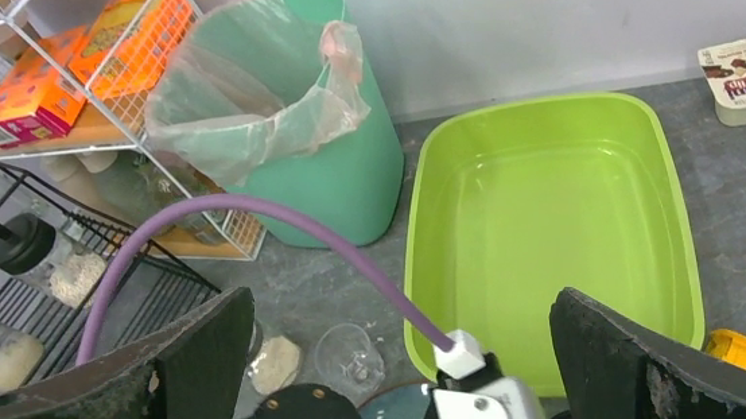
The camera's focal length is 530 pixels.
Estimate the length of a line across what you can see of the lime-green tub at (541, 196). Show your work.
Physical size: about 28.4 cm
Edge pixels: (405, 273), (687, 222)
Size in pixels = sqrt((687 - 405)^2 + (273 - 222)^2) = 287 px
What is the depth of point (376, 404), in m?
0.56
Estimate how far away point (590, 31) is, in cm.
69.0
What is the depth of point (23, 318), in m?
0.82
